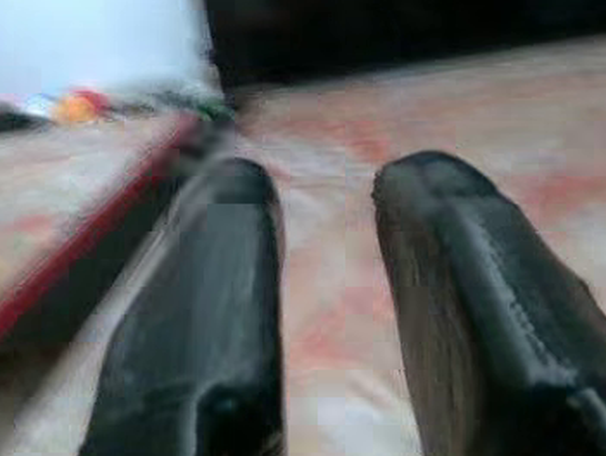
- At what distance from the camera does the point at (453,230) appear?
Options: 7 in | 3 in | 4 in
- 3 in
- What is the true 3D distance from the point at (328,310) to the point at (473,101)?
Options: 11 in | 6 in | 21 in
- 21 in
- Can you measure the point at (399,247) to the point at (18,228)?
Options: 23 in | 11 in
- 23 in
